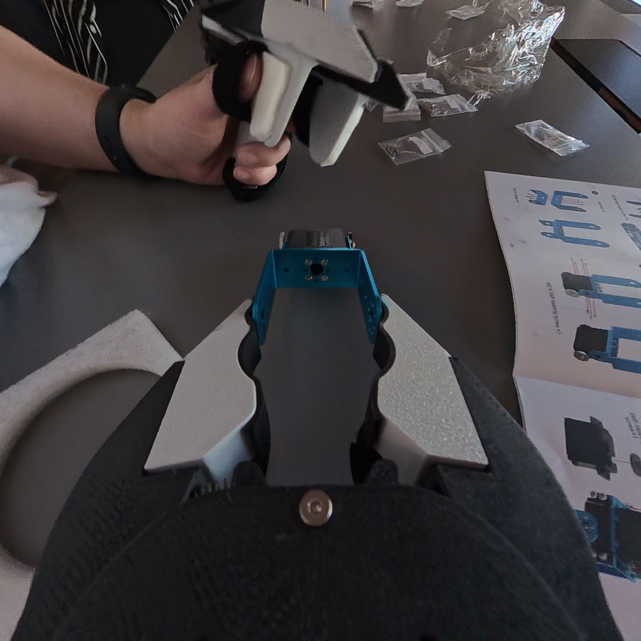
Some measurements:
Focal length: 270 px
> Guess how far the spot at pixel (x=143, y=566) is from the lens. Answer in a sentence.
The z-distance from the camera to the spot at pixel (x=143, y=566) is 4.3 centimeters.
> Where along the depth axis is the spot at pixel (x=631, y=136), counting from the camera? Answer in a sentence.
The depth of the spot at pixel (x=631, y=136) is 28.7 centimeters.
> Of the spot at pixel (x=436, y=67) and the spot at pixel (x=91, y=435), which one is farther from the camera? Answer in a sentence.
Depth comparison of the spot at pixel (x=91, y=435) and the spot at pixel (x=436, y=67): the farther is the spot at pixel (x=436, y=67).
